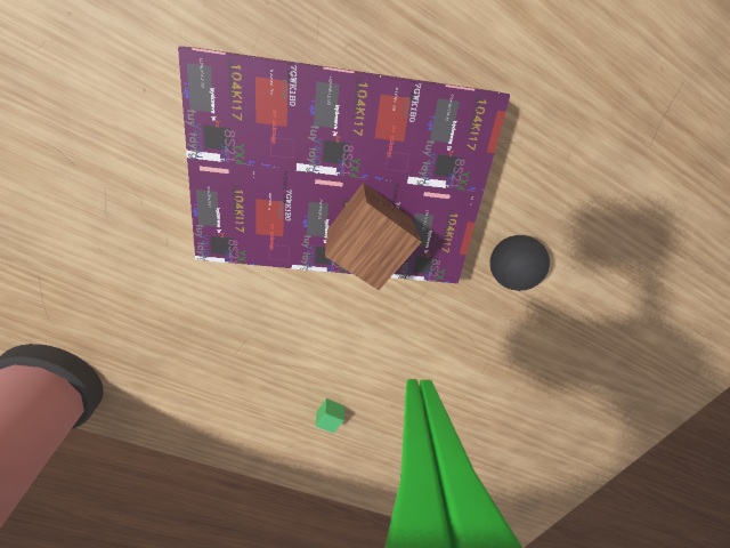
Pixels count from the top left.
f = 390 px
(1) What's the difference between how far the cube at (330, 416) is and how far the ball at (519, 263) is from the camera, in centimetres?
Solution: 9.1 centimetres
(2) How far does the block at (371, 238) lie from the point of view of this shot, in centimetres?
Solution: 23.0 centimetres
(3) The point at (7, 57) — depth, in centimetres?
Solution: 23.9 centimetres
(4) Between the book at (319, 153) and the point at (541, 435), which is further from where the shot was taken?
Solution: The point at (541, 435)
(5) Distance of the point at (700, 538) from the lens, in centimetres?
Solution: 184.6 centimetres
